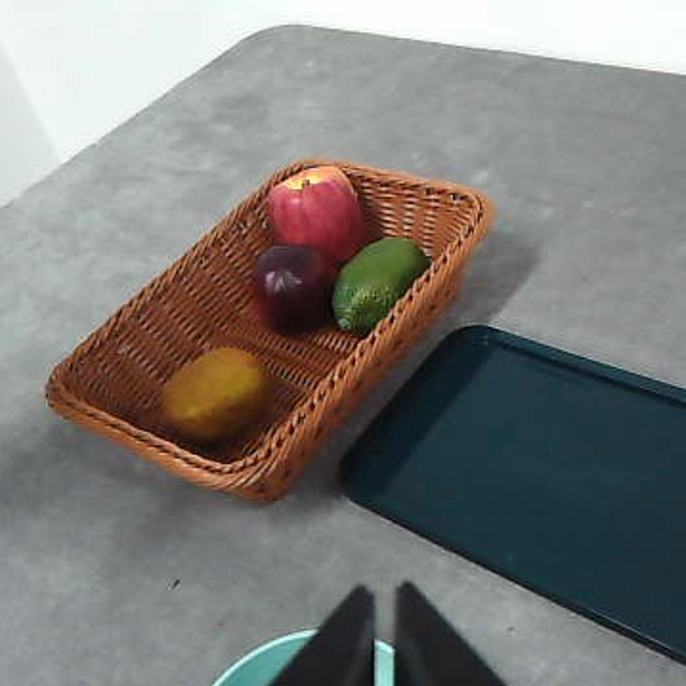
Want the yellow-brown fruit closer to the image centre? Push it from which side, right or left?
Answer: left
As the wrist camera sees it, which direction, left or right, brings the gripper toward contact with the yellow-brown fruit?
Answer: left
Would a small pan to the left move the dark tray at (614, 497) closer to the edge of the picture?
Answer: yes
